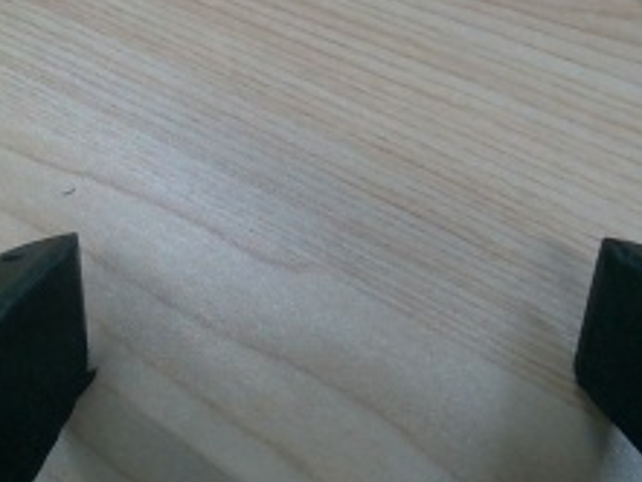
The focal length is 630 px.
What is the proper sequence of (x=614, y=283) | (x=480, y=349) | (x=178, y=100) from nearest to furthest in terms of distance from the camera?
(x=614, y=283), (x=480, y=349), (x=178, y=100)

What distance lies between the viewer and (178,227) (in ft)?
0.365

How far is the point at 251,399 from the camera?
9.8 centimetres

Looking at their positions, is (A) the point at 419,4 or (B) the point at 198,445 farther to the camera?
(A) the point at 419,4

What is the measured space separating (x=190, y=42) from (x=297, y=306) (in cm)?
6.4

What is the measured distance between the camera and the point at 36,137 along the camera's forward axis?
0.389ft

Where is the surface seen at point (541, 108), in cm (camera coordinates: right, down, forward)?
(4.3, -2.6, 12.9)

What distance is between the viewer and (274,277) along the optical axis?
0.354ft

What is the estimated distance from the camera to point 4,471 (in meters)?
0.066

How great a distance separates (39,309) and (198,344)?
0.032 m

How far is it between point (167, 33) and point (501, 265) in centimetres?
8.3

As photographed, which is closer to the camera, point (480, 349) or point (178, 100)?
point (480, 349)

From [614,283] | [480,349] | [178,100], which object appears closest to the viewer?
[614,283]

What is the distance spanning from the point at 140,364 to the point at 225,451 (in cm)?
1.9

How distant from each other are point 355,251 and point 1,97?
3.06 inches

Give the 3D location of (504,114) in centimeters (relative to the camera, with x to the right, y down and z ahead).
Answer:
(3.6, -2.5, 12.8)

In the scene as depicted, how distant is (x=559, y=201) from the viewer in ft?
0.390

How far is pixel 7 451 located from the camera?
0.067 meters

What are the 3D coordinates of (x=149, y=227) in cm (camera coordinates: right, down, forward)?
(-3.1, -0.2, 11.1)

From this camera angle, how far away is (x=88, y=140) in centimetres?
11.9

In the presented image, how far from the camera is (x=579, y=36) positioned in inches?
5.49

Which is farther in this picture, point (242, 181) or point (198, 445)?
point (242, 181)

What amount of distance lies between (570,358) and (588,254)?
0.066 ft
